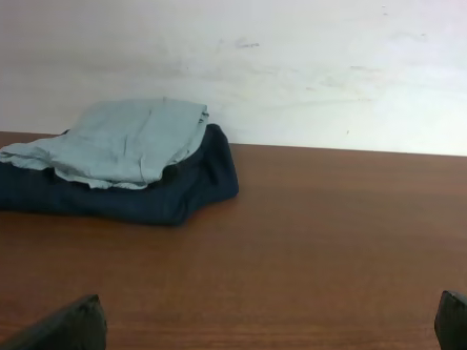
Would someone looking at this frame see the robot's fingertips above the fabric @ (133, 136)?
No.
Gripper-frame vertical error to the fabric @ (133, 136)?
56 millimeters down.
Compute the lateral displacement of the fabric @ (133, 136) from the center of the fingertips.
178 millimeters to the left.
